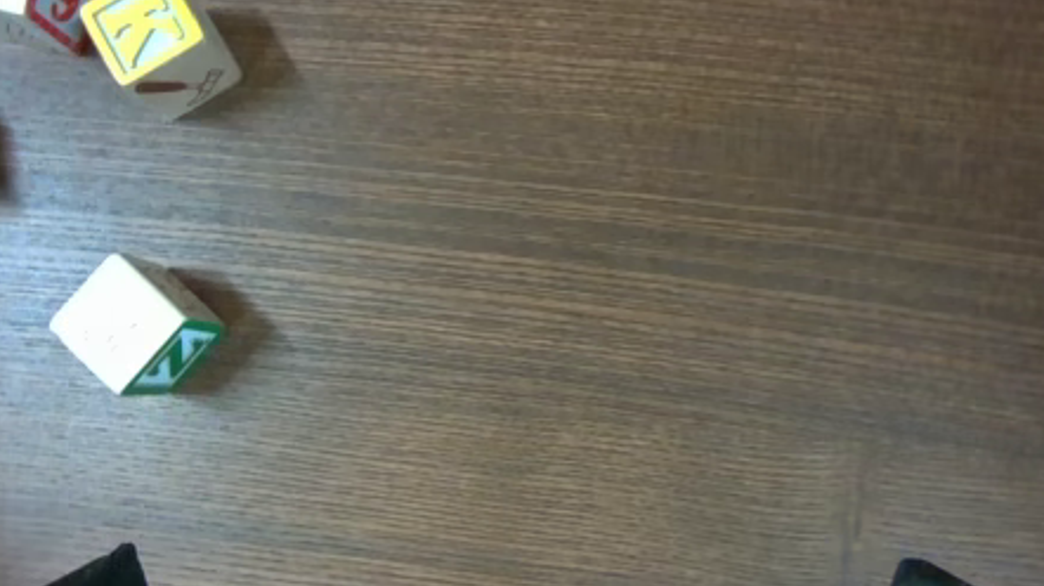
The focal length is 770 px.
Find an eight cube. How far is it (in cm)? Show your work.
Position in the image: (161, 48)
Endpoints: (112, 71), (206, 16)
Size in the image = √((206 − 112)² + (71 − 16)²) = 109 px
Physical size ≈ 3.2 cm
Distance from the camera = focal length × physical size / size in the image = 770 × 3.2 / 109 = 22.6 cm
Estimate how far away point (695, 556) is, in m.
0.235
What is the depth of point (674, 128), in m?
0.250
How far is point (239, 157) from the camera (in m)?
0.254
